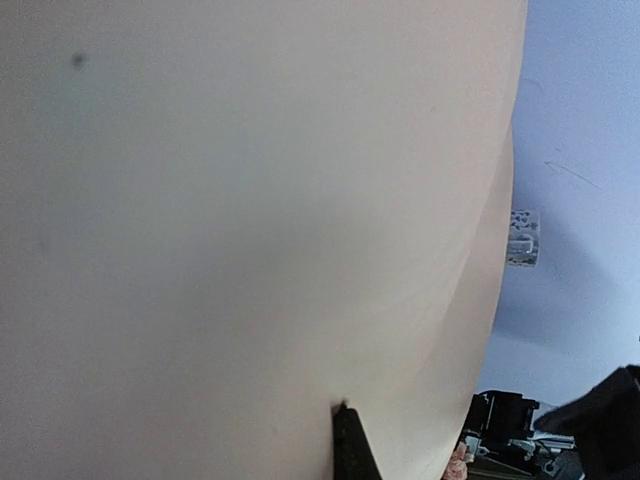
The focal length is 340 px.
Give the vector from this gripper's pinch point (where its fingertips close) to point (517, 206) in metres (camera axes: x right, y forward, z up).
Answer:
(0.351, 0.463, 0.135)

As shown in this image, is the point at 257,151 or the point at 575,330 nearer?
the point at 257,151

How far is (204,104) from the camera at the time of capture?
6.3 centimetres

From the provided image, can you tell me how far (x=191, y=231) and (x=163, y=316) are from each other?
0.059 ft

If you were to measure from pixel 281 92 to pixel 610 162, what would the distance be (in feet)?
2.123

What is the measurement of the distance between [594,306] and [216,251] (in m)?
0.730

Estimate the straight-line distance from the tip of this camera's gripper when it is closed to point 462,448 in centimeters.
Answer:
74.3

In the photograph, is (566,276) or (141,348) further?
(566,276)

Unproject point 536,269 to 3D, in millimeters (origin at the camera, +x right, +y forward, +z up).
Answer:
(406, 571, -37)

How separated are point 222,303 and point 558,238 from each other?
2.138 ft

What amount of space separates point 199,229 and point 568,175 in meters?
0.642

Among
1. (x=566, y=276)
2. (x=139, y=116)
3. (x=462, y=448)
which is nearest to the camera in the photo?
(x=139, y=116)

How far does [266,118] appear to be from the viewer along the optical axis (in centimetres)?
7.5

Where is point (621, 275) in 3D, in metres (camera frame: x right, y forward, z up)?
(0.569, 0.481, -0.049)

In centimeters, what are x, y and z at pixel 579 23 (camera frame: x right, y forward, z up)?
(45.0, 39.0, 40.6)

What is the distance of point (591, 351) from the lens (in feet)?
1.791

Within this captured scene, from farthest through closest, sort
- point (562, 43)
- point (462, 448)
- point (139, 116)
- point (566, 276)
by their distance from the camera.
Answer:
point (462, 448) → point (566, 276) → point (562, 43) → point (139, 116)

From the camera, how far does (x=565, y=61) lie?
16.94 inches

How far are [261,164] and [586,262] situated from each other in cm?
67.5

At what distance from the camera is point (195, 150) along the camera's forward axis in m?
0.063

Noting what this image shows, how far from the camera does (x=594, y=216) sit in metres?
0.486

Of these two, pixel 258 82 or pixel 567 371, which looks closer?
pixel 258 82

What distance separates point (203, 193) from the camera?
0.216ft

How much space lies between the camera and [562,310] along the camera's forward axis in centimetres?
56.2

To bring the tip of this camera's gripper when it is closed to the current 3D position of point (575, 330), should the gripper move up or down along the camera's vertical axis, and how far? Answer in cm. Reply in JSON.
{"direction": "down", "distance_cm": 11.4}

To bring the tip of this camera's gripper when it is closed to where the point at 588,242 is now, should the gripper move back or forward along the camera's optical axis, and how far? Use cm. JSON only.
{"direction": "forward", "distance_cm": 41.1}

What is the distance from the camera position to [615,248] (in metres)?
0.478
